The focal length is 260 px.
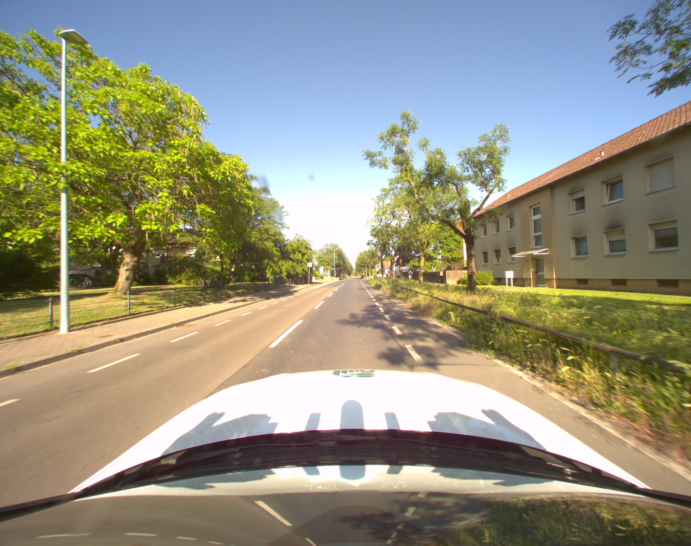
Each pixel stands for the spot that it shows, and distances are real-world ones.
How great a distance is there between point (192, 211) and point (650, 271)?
71.7 feet

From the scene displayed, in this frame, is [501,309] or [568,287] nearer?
[501,309]

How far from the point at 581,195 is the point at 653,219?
438 centimetres

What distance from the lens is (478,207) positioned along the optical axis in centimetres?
1213

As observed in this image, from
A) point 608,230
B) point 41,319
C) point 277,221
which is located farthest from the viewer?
point 277,221

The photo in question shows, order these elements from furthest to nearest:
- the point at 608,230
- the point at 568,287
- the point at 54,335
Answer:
1. the point at 568,287
2. the point at 608,230
3. the point at 54,335

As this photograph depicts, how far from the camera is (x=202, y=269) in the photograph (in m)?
22.6

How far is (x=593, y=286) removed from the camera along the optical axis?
15169 millimetres

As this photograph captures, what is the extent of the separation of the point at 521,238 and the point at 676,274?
9870 millimetres

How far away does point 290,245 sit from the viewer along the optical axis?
1414 inches

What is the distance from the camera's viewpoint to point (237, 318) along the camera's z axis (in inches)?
366

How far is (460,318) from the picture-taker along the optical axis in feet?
22.8

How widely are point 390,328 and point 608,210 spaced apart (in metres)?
15.7

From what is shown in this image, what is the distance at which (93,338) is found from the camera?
20.5ft

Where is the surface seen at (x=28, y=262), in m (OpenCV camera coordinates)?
(-18.74, -0.53, 15.06)

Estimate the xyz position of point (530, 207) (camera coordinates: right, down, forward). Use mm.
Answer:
(13623, -4807, 19524)

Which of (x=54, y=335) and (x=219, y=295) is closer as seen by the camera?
(x=54, y=335)

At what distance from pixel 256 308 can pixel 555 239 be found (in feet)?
63.7

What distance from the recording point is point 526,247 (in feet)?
65.5

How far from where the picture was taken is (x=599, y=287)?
1478 cm

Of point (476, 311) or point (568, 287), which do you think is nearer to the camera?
point (476, 311)

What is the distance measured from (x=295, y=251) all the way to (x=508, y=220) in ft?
85.5

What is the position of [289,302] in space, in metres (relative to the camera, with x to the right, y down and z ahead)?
(-3.28, 1.66, 13.93)
